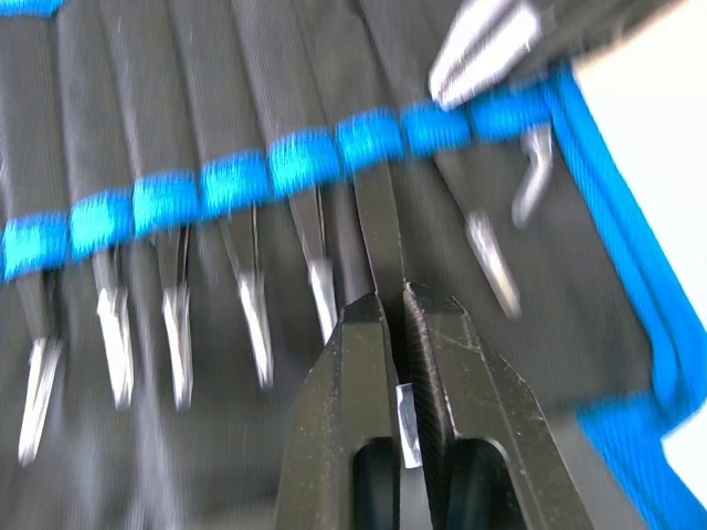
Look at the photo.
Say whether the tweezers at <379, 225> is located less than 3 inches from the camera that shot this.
Nope.

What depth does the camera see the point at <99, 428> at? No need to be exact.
4 inches.

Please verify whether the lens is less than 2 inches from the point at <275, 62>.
Nope.

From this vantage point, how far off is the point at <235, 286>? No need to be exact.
4 inches.

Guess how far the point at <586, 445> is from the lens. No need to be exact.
4 inches.

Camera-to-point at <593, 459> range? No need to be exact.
4 inches.

